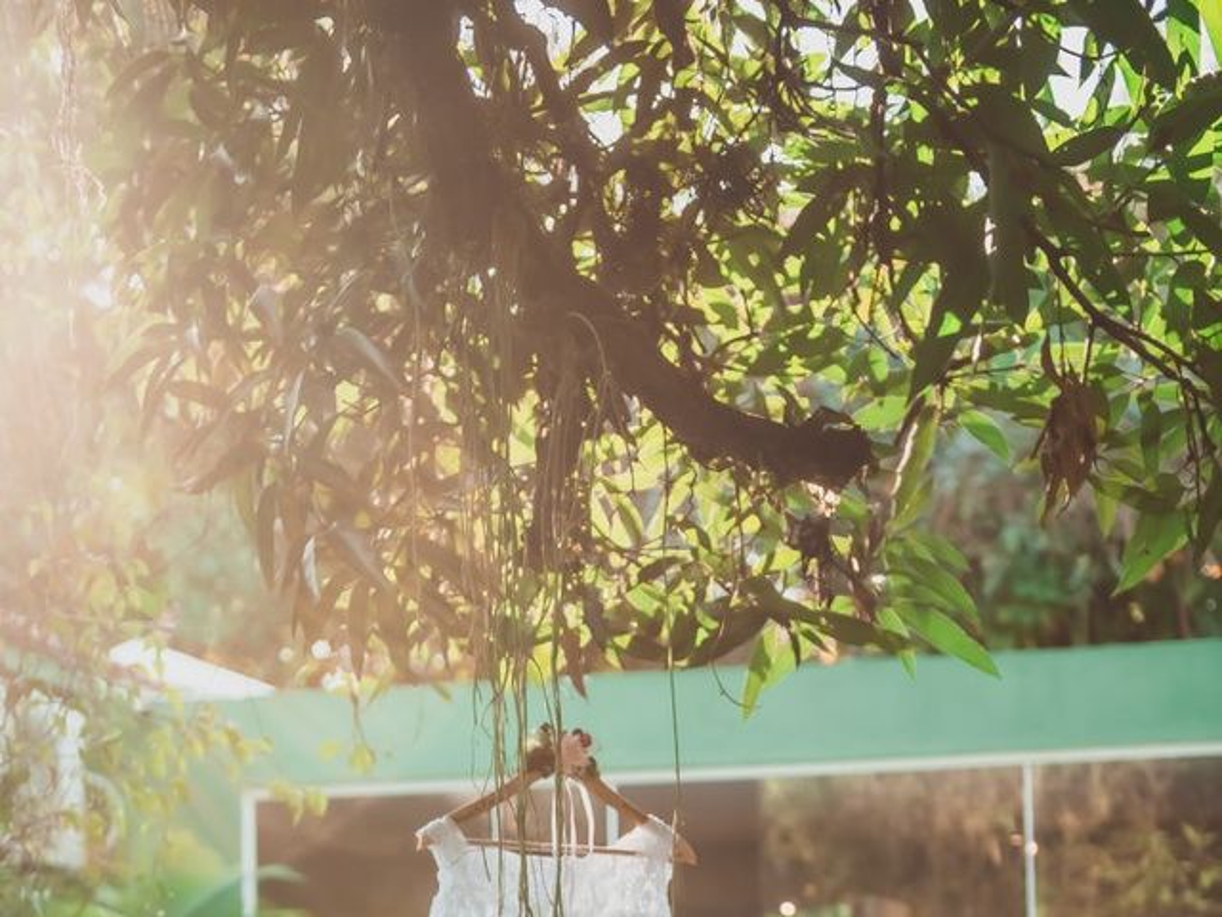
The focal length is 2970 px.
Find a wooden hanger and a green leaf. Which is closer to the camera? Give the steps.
Wooden hanger: pixel (581, 774), depth ≈ 490.6 cm
Green leaf: pixel (1007, 235), depth ≈ 382.2 cm
Depths: 382.2 < 490.6
Closer: green leaf
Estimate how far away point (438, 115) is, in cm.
402.8
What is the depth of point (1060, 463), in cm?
412.2
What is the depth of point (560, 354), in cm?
418.6
